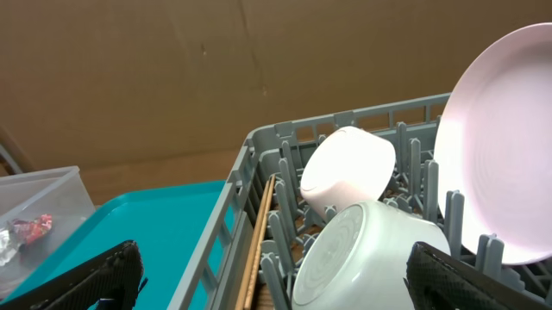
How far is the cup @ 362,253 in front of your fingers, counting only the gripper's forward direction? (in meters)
0.057 meters
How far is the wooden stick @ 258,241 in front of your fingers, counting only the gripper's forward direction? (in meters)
0.187 meters
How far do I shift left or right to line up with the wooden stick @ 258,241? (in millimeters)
left: 20 millimeters
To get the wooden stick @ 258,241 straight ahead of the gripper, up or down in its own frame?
down
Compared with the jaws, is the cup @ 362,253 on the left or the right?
right
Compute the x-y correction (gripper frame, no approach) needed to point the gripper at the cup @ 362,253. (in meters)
right: 0.053 meters / down: 0.054 meters
